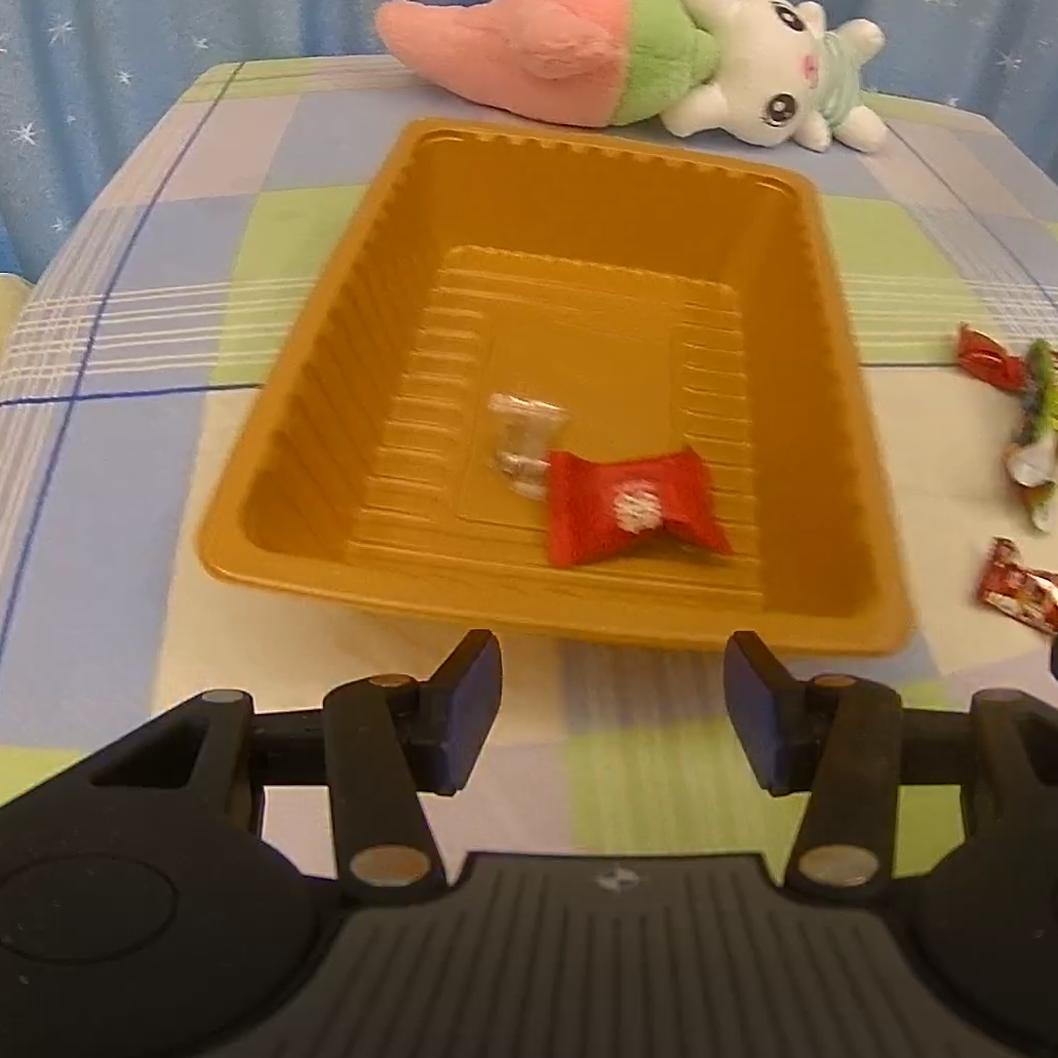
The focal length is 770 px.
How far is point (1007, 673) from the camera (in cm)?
27.4
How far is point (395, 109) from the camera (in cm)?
51.1
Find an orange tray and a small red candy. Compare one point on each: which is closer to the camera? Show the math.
Orange tray: at (649, 290), depth ≈ 39.3 cm
Small red candy: at (603, 508), depth ≈ 27.8 cm
Comparison: 27.8 < 39.3
Answer: small red candy
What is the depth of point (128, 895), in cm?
4.9
